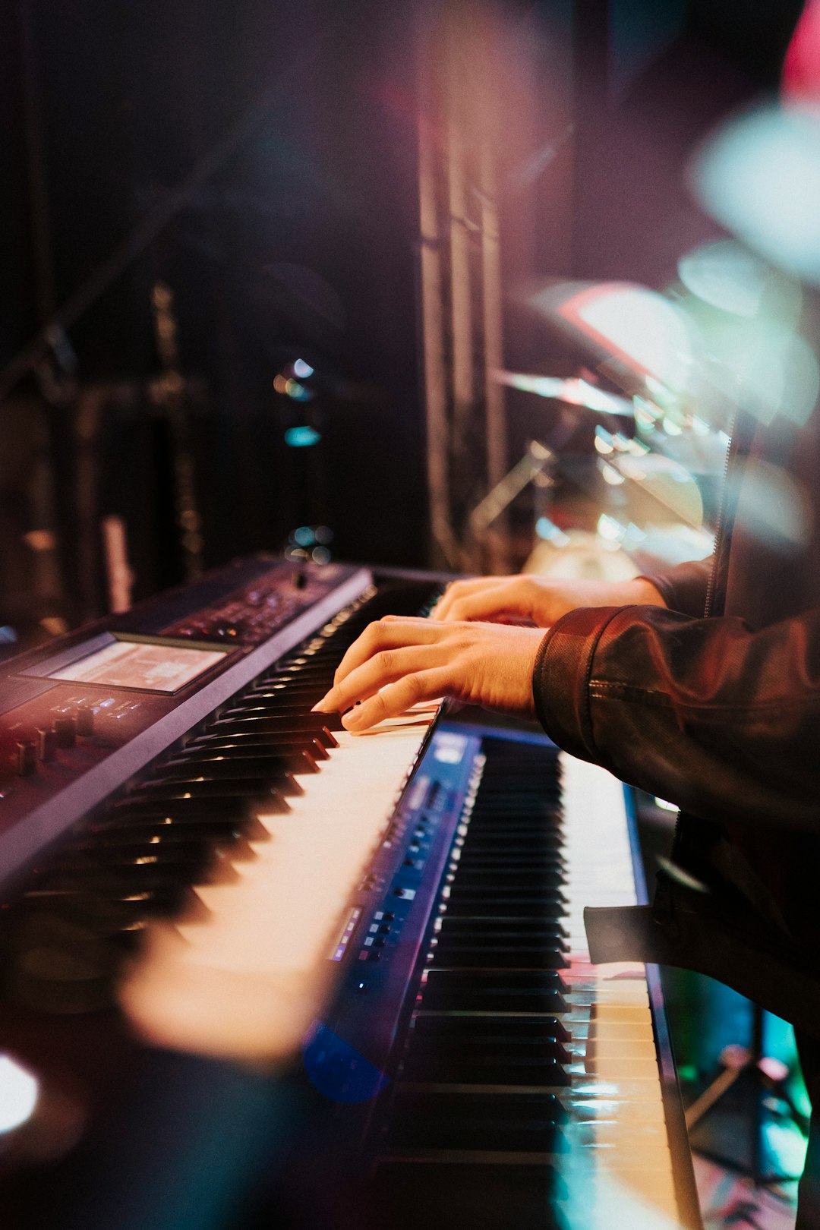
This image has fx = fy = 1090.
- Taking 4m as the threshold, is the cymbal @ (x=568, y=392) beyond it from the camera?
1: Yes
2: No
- 2
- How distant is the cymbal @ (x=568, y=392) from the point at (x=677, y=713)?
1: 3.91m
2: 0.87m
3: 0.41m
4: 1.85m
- 4
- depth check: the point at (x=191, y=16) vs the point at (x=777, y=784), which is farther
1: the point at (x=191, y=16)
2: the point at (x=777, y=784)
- 1
